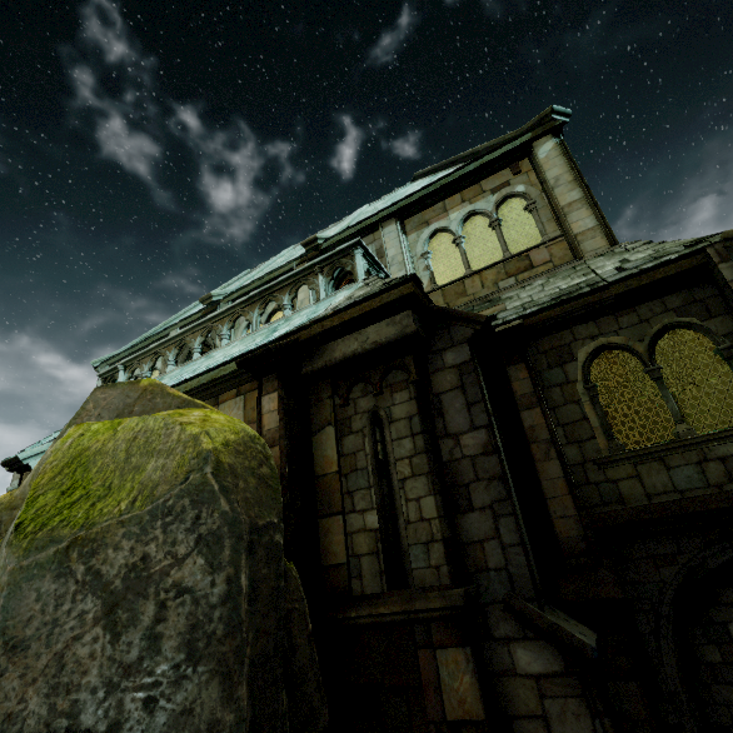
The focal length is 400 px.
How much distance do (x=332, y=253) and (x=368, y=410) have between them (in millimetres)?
4286

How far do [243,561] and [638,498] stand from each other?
5869mm

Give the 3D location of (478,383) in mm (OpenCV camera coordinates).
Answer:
(1632, 247, 5793)

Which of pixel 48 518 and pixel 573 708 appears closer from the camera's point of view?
pixel 48 518

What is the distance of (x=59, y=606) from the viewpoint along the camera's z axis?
2136mm

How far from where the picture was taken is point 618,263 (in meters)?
7.41

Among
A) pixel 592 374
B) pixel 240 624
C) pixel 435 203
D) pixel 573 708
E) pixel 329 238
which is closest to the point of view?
pixel 240 624

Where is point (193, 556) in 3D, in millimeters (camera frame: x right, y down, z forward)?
(-1001, 1096, 2314)

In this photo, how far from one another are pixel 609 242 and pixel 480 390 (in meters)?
5.19

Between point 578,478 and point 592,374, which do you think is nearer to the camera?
point 578,478

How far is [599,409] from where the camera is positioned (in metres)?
6.50

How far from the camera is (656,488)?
5.68 metres

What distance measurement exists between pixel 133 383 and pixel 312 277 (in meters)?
4.78

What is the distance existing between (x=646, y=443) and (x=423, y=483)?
1484cm

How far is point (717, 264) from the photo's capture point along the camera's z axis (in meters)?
6.00

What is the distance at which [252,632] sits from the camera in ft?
7.37

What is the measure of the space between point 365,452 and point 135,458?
11.3 feet

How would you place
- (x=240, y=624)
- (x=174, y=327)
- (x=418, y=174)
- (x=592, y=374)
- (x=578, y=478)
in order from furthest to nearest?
(x=418, y=174)
(x=174, y=327)
(x=592, y=374)
(x=578, y=478)
(x=240, y=624)

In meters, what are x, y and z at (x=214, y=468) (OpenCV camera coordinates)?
(-0.97, 0.65, 2.57)

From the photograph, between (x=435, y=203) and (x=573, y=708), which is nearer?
(x=573, y=708)

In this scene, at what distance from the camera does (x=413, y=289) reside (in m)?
5.99

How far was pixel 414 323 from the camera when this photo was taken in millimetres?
6060

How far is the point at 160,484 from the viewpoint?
2558mm
